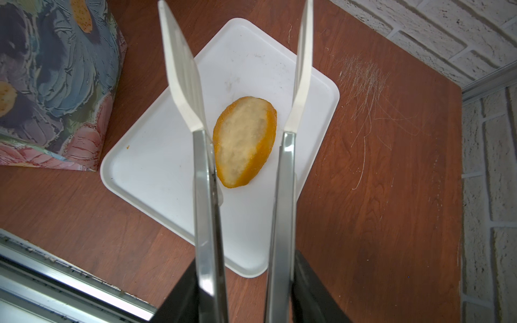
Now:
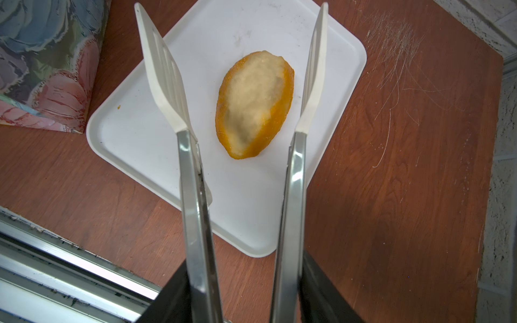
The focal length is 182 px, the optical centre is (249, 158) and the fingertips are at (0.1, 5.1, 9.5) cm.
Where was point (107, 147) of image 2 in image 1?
[117, 182]
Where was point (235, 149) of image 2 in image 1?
[228, 180]
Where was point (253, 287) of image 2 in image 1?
[247, 307]
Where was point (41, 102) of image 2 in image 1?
[68, 150]
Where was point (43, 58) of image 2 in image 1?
[74, 117]
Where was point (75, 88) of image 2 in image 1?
[93, 135]
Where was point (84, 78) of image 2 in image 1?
[101, 126]
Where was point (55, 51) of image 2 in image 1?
[82, 110]
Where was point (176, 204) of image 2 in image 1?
[177, 231]
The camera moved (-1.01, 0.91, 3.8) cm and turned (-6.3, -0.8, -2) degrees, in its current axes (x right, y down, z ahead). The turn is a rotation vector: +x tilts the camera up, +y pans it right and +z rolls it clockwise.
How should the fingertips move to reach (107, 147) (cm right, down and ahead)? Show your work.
In image 1: (117, 182)
Lens distortion: small
Corrected for the turn = (117, 182) rotated by (6.3, 0.8, 2) degrees = (121, 157)
Disparity in x = 121 - 107 = 14 px
Pixels from centre = 121 - 249 = -128 px
Depth = (focal length * move right - pixels from centre * move ahead) / disparity = (182 * (-1.01) - (-128) * 3.8) / 14 = (-183.82 - (-486.4)) / 14 = 302.58 / 14 = 21.6 cm
Right of the camera = (x - centre x) * depth / focal length = (107 - 249) * 21.6 / 182 = -16.9 cm
Down from the camera = (y - centre y) * depth / focal length = (147 - 158) * 21.6 / 182 = -1.3 cm
Offset = (right, down, depth) - fingertips = (-16.9, -1.3, 21.6) - (0.1, 5.1, 9.5) = (-17.0, -6.4, 12.1) cm
Between the fingers? no
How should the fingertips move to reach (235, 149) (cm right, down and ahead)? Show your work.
In image 1: (228, 180)
Lens distortion: small, but non-square pixels can throw off triangulation
Depth: about 20.0 cm
Right of the camera = (x - centre x) * depth / focal length = (235 - 249) * 20.0 / 182 = -1.5 cm
Down from the camera = (y - centre y) * depth / focal length = (149 - 158) * 20.0 / 182 = -1.0 cm
Offset = (right, down, depth) - fingertips = (-1.5, -1.0, 20.0) - (0.1, 5.1, 9.5) = (-1.6, -6.1, 10.5) cm
Between the fingers? no
